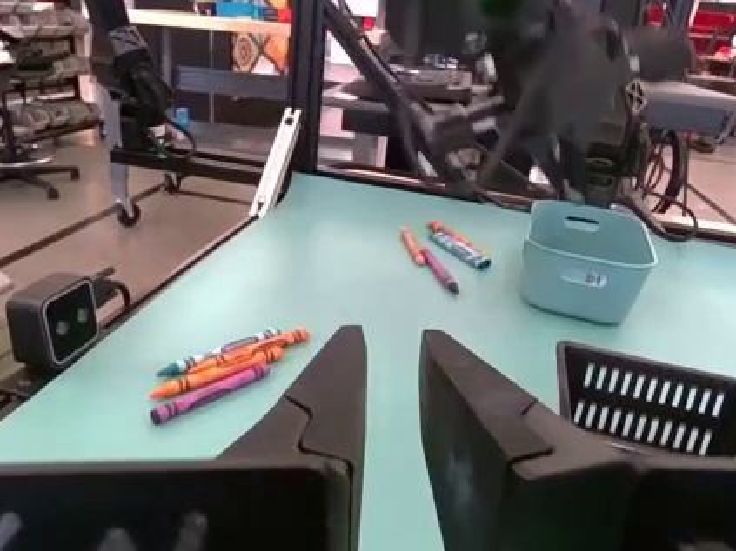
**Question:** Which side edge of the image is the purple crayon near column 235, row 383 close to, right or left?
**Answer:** Left.

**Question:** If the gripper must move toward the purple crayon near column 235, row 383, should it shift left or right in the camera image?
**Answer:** Left.

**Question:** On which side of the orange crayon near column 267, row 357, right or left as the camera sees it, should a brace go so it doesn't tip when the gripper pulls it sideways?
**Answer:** Right.

